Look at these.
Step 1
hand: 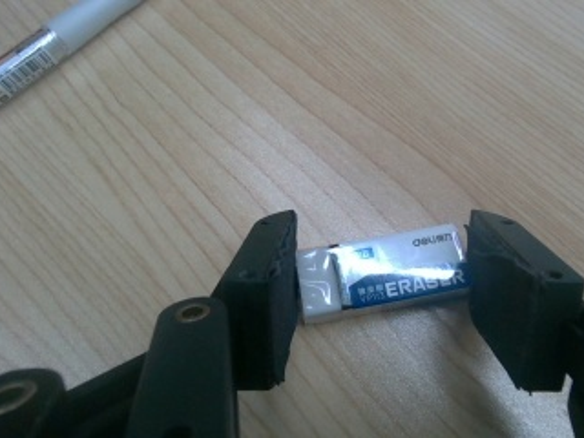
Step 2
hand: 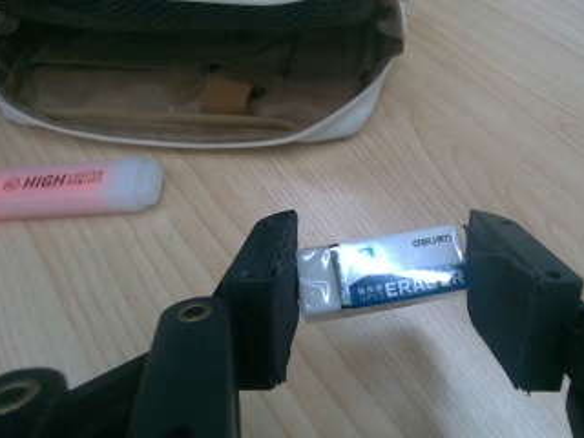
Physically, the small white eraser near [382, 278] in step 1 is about 4 centimeters in length.
